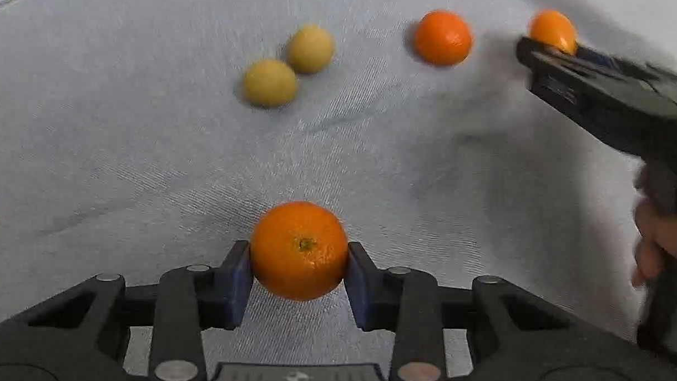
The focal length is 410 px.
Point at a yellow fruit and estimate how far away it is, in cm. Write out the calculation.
Position in the image: (311, 46)
Edges: (310, 24), (310, 73)
Apparent span = 73 − 24 = 49 px
Real span ≈ 2.8 cm
Depth = focal length × real span / apparent span = 410 × 2.8 / 49 = 23.4 cm
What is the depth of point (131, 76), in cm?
22.2
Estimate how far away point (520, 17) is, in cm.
26.5
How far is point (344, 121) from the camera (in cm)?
21.9
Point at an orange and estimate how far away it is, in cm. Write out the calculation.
Position in the image: (298, 242)
Edges: (298, 201), (298, 300)
Apparent span = 300 − 201 = 99 px
Real span ≈ 3.3 cm
Depth = focal length × real span / apparent span = 410 × 3.3 / 99 = 13.7 cm
